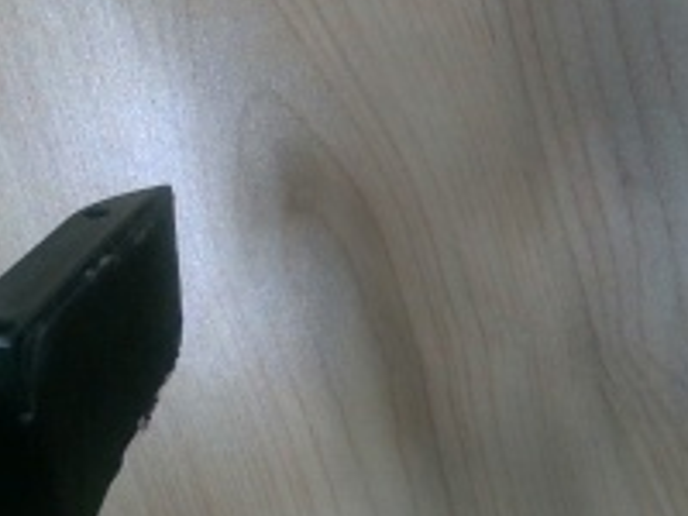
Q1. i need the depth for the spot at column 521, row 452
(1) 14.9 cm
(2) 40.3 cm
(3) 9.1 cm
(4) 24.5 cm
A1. (1)

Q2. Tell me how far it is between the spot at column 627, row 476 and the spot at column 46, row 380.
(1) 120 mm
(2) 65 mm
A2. (1)

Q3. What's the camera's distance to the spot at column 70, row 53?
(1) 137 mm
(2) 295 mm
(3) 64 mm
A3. (1)

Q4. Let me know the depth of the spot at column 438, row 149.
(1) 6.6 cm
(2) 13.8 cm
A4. (2)

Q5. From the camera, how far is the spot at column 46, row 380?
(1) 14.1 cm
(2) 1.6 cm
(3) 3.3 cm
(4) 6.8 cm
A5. (4)

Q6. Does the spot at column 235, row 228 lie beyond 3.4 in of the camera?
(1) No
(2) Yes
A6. (2)

